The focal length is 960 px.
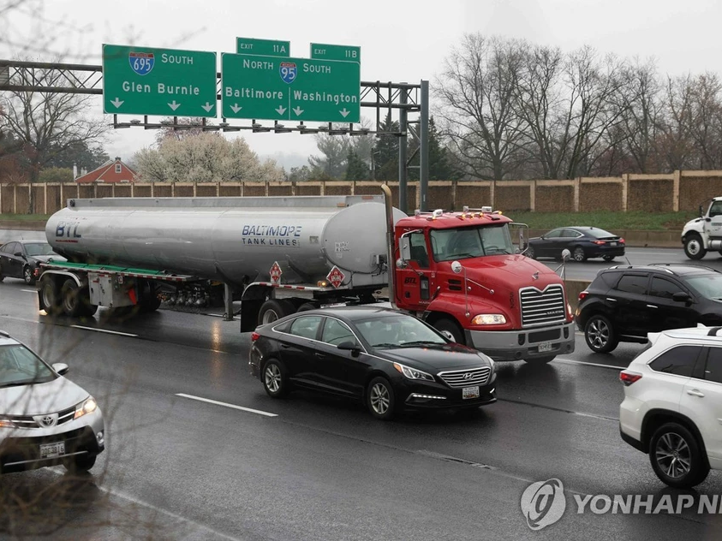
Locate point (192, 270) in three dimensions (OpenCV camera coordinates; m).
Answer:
(-3.79, 0.01, 21.39)

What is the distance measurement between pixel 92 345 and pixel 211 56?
14.8 meters

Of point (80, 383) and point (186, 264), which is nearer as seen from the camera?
point (80, 383)

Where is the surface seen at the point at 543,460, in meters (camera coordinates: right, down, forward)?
(2.05, 2.14, 10.80)

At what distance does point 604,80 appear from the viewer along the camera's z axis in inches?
2835

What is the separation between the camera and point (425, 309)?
16.9 m

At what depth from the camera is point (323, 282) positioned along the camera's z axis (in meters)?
18.4

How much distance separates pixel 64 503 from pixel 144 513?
4508 mm

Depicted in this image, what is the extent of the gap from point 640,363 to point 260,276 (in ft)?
35.8

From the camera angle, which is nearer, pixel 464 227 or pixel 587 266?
pixel 464 227

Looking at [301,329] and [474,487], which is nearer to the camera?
[474,487]

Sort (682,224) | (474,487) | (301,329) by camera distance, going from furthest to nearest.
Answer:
1. (682,224)
2. (301,329)
3. (474,487)

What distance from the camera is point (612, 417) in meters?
13.0

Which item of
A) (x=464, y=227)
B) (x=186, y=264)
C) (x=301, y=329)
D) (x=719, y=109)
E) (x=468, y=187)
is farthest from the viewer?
(x=719, y=109)

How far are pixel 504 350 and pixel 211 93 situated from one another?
19.3 m

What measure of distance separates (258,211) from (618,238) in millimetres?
22086

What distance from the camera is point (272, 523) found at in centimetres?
864

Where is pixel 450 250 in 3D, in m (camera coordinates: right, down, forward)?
(1.59, -0.36, 16.90)

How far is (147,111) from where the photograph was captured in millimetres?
31016

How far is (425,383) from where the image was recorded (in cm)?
1246

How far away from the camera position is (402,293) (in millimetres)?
17325

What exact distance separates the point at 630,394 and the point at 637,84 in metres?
71.0

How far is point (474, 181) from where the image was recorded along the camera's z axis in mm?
62923
